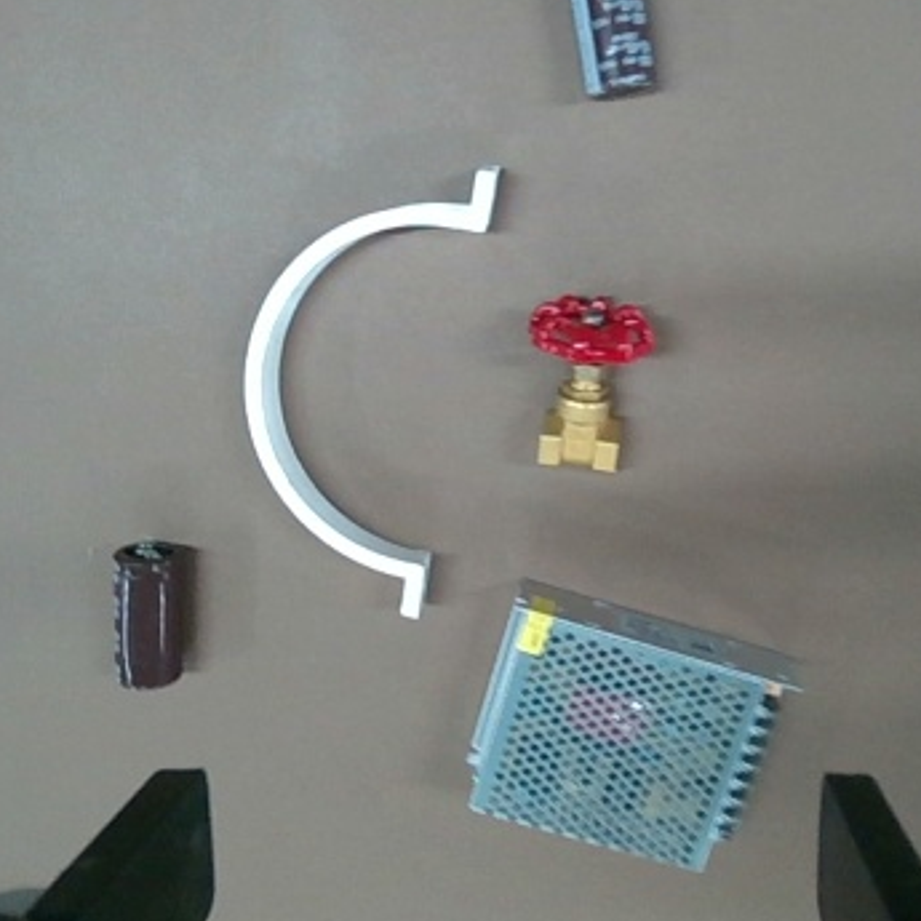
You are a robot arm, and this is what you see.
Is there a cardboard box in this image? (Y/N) N
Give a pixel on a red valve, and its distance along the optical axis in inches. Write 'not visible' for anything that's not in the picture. column 588, row 372, 17 inches
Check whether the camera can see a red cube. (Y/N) N
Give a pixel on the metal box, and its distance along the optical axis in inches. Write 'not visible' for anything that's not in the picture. column 626, row 730, 18 inches
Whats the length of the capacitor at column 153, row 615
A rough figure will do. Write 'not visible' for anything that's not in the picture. 3 inches
